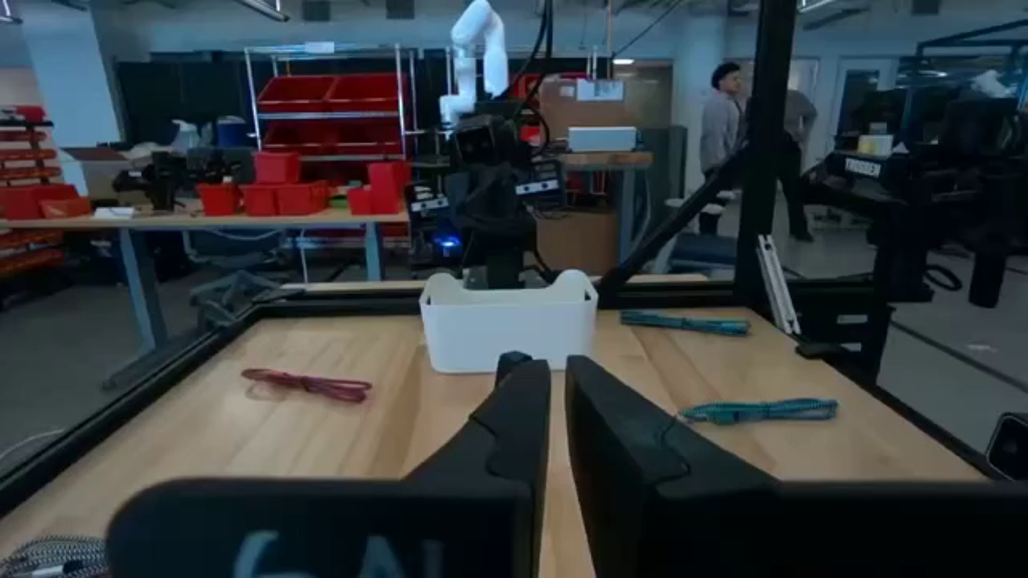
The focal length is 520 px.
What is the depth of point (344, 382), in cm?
54.8
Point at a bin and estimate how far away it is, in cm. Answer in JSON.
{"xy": [506, 321], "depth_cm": 55.0}
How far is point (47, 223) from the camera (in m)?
2.183
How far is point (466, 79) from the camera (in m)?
2.342
